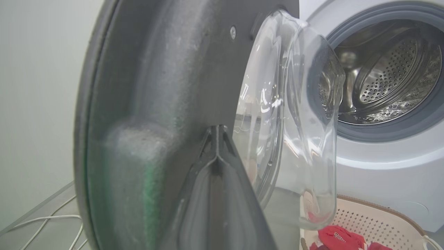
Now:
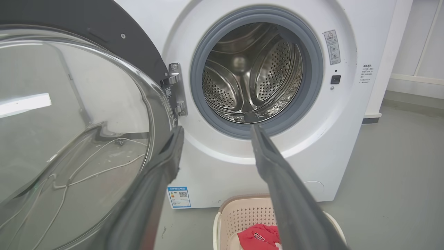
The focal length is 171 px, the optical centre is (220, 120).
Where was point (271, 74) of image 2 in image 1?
[384, 75]
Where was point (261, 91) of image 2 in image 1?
[367, 92]
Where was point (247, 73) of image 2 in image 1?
[355, 70]
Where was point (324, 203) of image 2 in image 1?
[418, 231]
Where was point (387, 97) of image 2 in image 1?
out of view
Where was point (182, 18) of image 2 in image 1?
[318, 12]
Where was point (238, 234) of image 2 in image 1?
[319, 229]
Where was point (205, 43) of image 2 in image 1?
[334, 37]
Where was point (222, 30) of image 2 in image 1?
[357, 25]
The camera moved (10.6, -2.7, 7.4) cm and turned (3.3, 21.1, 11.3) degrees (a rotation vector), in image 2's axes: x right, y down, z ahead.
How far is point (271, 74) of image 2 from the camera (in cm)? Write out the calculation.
In image 1: (384, 75)
Lens distortion: too large to triangulate
Depth by eye ≈ 80.1 cm
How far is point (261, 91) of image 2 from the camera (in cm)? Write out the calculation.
In image 1: (367, 92)
Lens distortion: too large to triangulate
Depth by eye ≈ 83.9 cm
